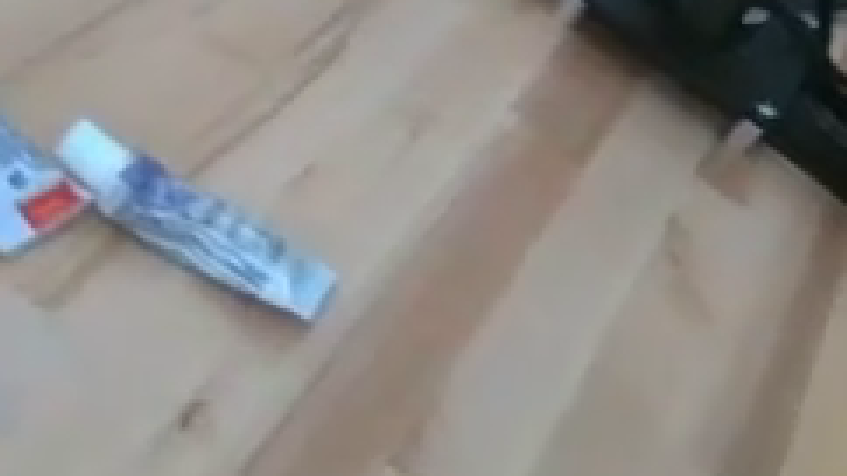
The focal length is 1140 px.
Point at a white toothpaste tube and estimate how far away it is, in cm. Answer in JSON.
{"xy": [173, 211], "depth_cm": 37.4}
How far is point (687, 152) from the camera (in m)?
0.55
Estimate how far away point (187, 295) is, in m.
0.38
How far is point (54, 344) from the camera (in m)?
0.34
